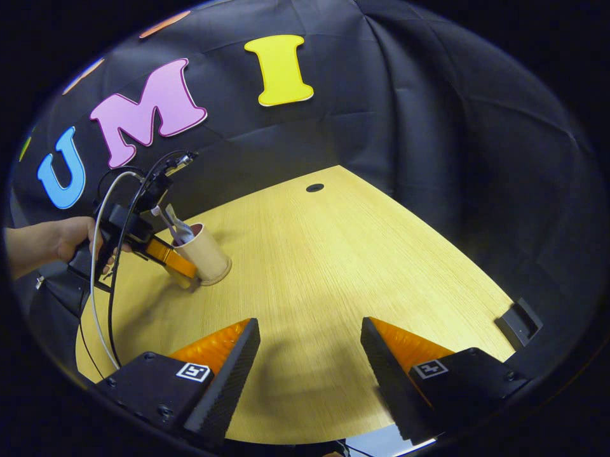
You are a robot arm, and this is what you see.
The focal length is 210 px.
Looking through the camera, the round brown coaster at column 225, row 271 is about 35.4 cm away.
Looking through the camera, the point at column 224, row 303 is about 29.4 cm away.
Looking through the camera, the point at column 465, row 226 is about 51.3 cm away.
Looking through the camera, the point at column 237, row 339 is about 10.7 cm away.
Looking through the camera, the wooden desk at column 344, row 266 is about 29.8 cm away.
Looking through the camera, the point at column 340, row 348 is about 19.2 cm away.
